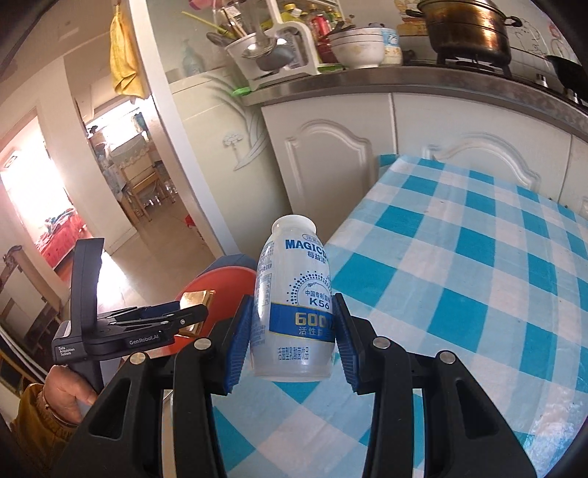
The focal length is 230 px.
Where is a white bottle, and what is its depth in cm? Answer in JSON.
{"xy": [293, 332], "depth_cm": 9.4}
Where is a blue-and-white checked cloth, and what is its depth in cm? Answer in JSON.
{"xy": [462, 261], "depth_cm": 21.1}
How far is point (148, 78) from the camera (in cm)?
37.2
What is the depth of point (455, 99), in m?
0.280
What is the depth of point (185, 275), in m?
1.280
